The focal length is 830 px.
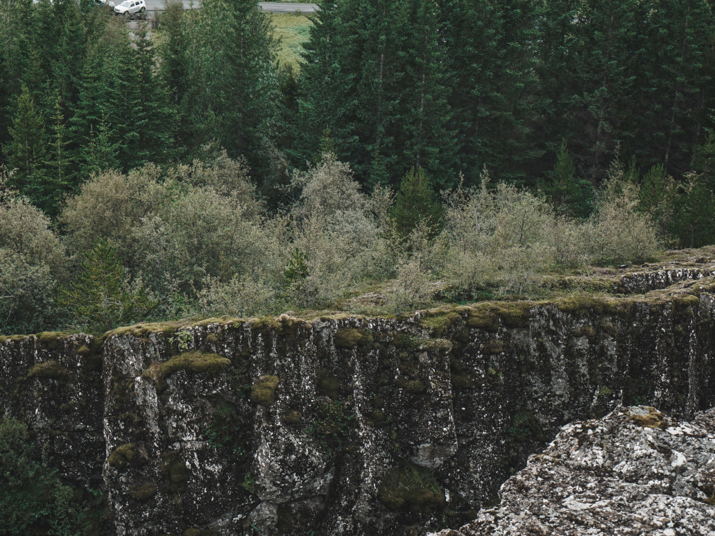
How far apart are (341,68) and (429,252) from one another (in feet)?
94.7

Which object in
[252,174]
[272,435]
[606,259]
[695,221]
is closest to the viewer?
[272,435]

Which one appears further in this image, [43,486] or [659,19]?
[659,19]

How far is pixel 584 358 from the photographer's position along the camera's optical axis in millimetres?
26333

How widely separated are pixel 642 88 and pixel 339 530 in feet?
170

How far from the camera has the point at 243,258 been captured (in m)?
37.7

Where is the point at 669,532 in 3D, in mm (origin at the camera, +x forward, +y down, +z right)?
(16202, 4971, 5824)

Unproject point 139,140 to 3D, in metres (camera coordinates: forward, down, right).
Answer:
(54.12, -8.52, -14.56)

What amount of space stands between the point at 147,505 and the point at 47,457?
4267 millimetres

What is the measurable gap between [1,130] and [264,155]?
19383 mm

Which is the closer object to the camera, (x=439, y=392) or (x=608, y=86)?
(x=439, y=392)

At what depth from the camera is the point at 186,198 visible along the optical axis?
129 feet

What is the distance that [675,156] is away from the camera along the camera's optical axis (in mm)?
68418

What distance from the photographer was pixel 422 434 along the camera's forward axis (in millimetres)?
26019

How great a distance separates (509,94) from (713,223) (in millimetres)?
23721

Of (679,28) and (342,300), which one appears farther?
(679,28)

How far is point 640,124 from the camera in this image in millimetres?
67493

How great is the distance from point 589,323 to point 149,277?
19.2 meters

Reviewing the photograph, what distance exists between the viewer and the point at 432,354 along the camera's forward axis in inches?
1025

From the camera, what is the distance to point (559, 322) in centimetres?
2636

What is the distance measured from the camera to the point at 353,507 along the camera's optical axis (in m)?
25.9

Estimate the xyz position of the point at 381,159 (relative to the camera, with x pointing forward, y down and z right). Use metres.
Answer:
(58.84, -7.73, 1.59)

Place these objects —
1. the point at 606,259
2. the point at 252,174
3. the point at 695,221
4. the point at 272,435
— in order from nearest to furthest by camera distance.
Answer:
the point at 272,435 → the point at 606,259 → the point at 695,221 → the point at 252,174
